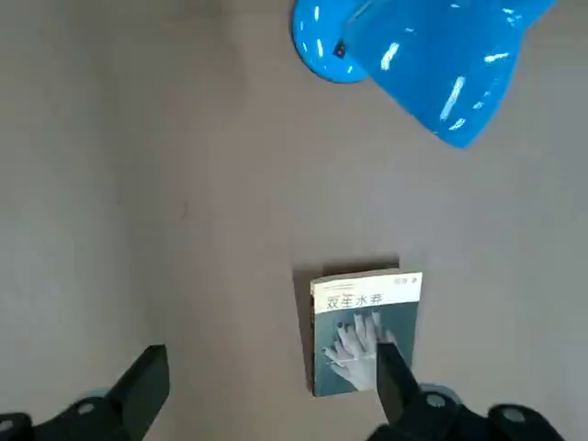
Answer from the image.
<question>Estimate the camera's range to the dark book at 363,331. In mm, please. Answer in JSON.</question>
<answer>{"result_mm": 543}</answer>
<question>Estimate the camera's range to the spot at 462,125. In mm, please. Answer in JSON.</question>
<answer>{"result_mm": 197}</answer>
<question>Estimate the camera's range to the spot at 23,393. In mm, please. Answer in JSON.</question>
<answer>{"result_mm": 501}</answer>
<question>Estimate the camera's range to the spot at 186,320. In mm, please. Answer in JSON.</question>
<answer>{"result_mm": 518}</answer>
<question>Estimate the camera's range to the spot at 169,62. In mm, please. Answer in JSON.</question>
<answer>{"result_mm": 445}</answer>
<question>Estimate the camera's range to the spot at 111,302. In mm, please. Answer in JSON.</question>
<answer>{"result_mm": 495}</answer>
